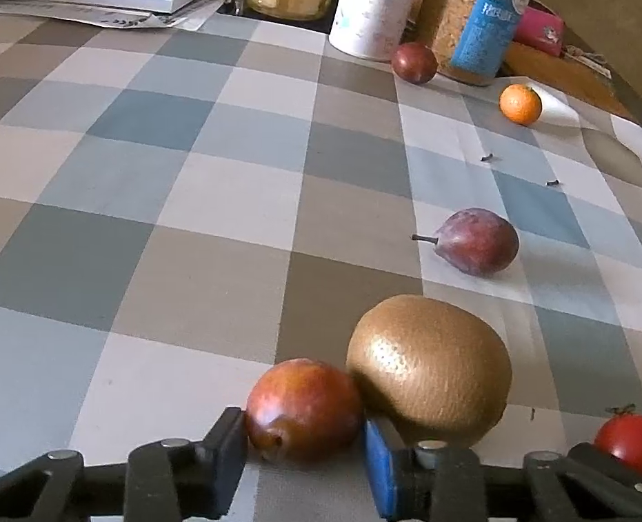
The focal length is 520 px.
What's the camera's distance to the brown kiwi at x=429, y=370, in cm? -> 15.4 cm
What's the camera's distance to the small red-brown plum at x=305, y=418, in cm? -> 14.1 cm
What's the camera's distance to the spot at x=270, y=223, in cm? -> 25.1 cm
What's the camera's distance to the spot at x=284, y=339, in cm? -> 20.3 cm
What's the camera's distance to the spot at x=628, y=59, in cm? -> 146.4 cm
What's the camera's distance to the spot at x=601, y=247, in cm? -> 31.8 cm
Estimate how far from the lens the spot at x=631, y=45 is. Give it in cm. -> 142.8 cm
